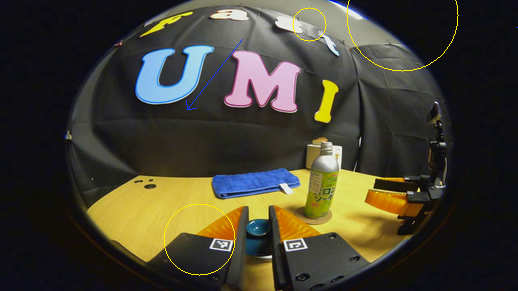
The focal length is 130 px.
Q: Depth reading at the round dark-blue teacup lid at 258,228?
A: 10.2 cm
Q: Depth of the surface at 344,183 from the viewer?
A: 45.5 cm
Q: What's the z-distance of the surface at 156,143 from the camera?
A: 42.2 cm
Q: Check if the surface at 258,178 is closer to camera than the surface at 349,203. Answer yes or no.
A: no
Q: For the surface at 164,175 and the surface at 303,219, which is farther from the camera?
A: the surface at 164,175
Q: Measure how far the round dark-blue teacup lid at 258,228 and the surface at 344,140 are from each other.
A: 89.1 cm
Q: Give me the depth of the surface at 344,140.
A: 75.1 cm
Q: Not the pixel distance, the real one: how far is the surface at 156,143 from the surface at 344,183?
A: 83.2 cm
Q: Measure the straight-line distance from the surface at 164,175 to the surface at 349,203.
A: 74.5 cm
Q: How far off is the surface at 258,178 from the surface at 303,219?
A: 29.8 cm
